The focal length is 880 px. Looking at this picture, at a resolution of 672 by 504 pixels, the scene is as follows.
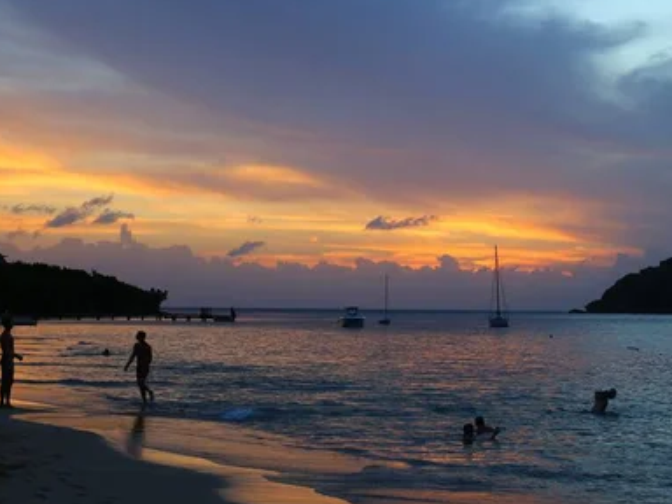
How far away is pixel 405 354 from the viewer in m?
78.0

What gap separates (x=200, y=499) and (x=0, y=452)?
15.4 ft

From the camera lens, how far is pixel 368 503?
14734 millimetres

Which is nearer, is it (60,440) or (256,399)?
(60,440)

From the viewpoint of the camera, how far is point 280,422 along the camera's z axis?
87.3 ft

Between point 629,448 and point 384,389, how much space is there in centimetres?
1748

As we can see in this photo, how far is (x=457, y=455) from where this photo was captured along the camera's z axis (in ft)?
70.3

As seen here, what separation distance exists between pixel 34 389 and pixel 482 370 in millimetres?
32672

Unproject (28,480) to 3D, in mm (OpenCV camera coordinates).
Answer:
(-4722, 3514, 13438)

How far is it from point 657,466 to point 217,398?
17114mm

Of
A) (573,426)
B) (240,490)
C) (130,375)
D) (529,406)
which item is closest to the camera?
(240,490)

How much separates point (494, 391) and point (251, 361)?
23.6m

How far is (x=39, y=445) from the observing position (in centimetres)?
1743

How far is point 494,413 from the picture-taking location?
3194 cm

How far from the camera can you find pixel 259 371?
49.8 metres

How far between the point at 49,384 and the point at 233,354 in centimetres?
3537

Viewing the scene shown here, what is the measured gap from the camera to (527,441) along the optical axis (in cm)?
2486

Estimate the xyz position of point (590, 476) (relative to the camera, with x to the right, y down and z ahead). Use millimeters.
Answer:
(5446, 4819, 19414)

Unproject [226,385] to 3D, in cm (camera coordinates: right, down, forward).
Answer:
(-488, 597, 3923)

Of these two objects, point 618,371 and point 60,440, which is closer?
point 60,440

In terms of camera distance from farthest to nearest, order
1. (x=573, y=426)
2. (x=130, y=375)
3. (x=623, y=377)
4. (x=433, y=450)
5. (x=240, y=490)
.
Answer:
(x=623, y=377) > (x=130, y=375) > (x=573, y=426) > (x=433, y=450) > (x=240, y=490)

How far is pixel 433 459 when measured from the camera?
68.0 feet

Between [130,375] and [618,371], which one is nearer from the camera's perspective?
[130,375]
